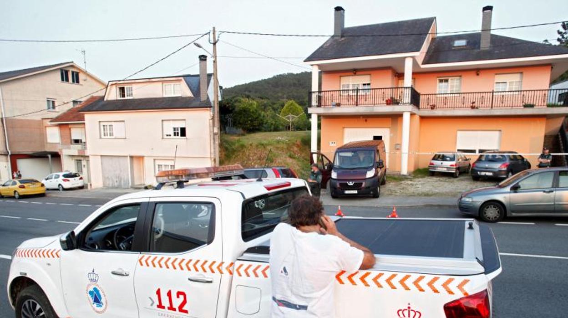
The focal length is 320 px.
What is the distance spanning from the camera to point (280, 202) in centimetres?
328

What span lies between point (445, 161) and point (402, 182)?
3.09 metres

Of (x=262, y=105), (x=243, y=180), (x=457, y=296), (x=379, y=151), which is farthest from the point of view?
(x=262, y=105)

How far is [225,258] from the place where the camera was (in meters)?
2.54

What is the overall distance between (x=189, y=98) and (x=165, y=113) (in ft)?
6.55

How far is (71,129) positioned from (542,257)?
33891 millimetres

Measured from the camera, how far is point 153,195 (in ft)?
9.90

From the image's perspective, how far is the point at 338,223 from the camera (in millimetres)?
3494

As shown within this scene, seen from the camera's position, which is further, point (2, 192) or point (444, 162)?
point (2, 192)

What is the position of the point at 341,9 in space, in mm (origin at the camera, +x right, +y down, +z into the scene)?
(4081, -10598, 22672)

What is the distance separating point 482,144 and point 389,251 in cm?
2103

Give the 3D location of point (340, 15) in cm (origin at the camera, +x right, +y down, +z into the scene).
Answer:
(401, -1026, 2284)

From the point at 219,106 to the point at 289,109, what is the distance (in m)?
16.7

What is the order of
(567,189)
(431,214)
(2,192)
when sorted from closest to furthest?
(567,189) < (431,214) < (2,192)

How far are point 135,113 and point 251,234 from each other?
23.7 m

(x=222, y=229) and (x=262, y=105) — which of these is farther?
(x=262, y=105)

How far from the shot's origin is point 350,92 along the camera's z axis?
21.3 meters

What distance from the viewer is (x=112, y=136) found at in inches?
984

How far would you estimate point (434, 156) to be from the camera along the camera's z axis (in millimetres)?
18703

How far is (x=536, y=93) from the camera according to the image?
1880 centimetres

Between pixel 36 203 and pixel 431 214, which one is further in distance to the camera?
pixel 36 203

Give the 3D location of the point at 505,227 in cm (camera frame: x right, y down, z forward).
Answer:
(564, 173, 813)

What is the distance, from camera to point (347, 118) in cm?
2141
